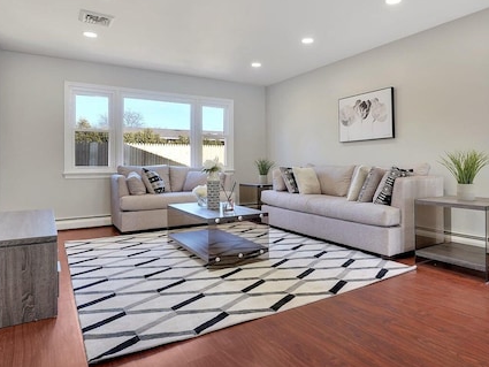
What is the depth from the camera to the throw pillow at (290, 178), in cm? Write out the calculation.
Opposite edges: (284, 166), (293, 193)
Real size parallel to the image plane ≈ 40.6 cm
Size in pixels = √((293 - 284)² + (193 - 166)²) = 28 px
Focal length ≈ 340 px
Depth = focal length · real size / size in pixels = 340 · 40.6 / 28 = 493.0 cm
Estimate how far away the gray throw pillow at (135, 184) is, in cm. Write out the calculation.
Opposite edges: (135, 171), (135, 195)
Real size parallel to the image plane ≈ 32.9 cm
Size in pixels = 195 - 171 = 24 px
Depth = focal length · real size / size in pixels = 340 · 32.9 / 24 = 466.1 cm
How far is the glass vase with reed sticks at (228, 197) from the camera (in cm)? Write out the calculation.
Opposite edges: (232, 181), (231, 210)
Real size parallel to the image plane ≈ 30.5 cm
Size in pixels = √((232 - 231)² + (210 - 181)²) = 29 px
Depth = focal length · real size / size in pixels = 340 · 30.5 / 29 = 357.6 cm
